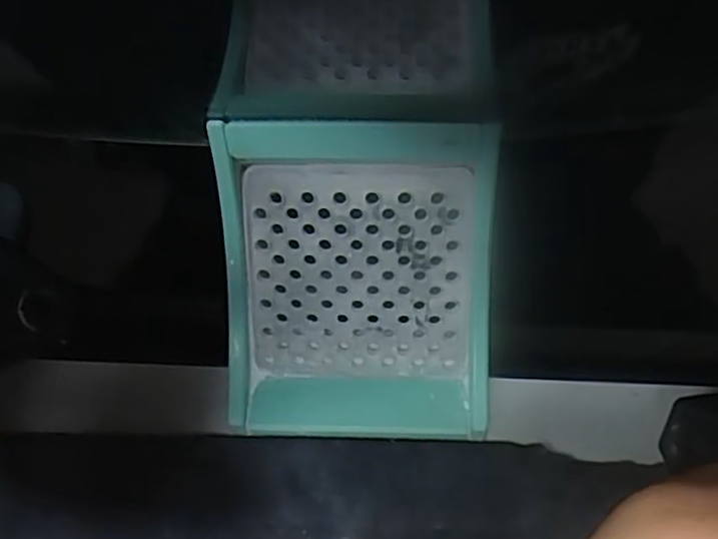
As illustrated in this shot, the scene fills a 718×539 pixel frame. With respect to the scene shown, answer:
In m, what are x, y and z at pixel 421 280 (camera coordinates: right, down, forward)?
(0.018, 0.003, 0.191)

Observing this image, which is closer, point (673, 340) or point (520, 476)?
point (520, 476)

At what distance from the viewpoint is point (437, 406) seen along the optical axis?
194 mm

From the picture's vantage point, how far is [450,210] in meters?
0.185

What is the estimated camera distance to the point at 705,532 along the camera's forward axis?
0.257 ft

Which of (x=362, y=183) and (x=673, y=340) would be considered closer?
(x=362, y=183)

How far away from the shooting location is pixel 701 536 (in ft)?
0.257

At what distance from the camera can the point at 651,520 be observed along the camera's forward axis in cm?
8.3

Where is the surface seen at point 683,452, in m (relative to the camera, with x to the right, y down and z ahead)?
(0.079, 0.044, 0.162)

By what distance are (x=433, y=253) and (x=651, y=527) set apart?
0.373 feet

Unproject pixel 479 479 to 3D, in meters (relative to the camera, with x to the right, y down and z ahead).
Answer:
(0.033, 0.058, 0.186)

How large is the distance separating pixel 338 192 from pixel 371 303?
0.034 meters

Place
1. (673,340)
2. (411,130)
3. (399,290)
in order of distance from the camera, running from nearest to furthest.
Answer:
(411,130) < (399,290) < (673,340)

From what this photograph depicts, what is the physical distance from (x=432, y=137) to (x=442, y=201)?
21mm

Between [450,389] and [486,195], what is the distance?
5.8 cm

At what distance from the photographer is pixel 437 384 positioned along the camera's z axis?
19.7 cm

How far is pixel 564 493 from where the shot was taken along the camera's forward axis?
183mm

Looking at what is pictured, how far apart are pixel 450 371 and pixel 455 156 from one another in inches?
2.57

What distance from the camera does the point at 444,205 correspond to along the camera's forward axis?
185 mm

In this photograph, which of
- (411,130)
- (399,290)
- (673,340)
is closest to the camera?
(411,130)

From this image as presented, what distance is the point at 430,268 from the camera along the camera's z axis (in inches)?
7.49

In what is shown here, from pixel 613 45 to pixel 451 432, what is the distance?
0.539 ft

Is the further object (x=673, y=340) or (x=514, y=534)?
(x=673, y=340)
